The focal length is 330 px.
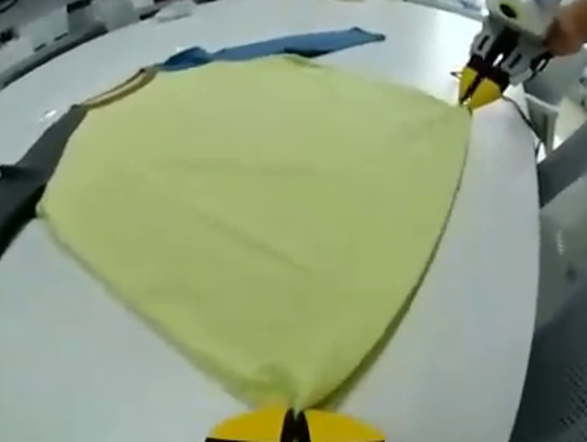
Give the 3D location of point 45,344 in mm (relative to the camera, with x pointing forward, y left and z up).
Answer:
(132, 139, -63)

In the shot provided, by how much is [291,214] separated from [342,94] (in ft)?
0.65

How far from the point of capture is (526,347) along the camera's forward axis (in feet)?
0.45

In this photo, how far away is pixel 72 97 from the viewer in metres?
0.39

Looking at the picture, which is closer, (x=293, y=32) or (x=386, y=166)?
(x=386, y=166)

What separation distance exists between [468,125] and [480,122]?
0.03 meters

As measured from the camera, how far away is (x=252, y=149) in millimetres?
252

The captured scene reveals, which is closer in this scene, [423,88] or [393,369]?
[393,369]

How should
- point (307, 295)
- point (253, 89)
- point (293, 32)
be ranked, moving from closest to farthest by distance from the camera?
1. point (307, 295)
2. point (253, 89)
3. point (293, 32)

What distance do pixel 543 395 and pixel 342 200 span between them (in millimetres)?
172

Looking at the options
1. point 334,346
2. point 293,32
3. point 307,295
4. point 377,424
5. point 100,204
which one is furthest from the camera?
point 293,32

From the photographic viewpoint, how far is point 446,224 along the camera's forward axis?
0.20 meters

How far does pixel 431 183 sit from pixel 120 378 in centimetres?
23.7

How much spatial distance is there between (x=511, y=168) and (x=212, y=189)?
0.27 metres

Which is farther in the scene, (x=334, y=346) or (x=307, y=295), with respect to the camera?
(x=307, y=295)

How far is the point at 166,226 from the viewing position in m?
0.19

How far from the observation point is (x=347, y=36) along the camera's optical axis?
0.56m

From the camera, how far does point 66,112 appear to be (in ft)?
1.12

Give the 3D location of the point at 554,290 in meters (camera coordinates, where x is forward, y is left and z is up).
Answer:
(0.167, -0.180, -0.041)

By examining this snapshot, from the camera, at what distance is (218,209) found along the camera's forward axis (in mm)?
202

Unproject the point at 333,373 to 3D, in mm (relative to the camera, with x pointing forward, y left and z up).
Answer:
(128, -17, -65)

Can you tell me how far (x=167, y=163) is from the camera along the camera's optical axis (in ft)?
0.79

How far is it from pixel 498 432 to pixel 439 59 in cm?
59.4
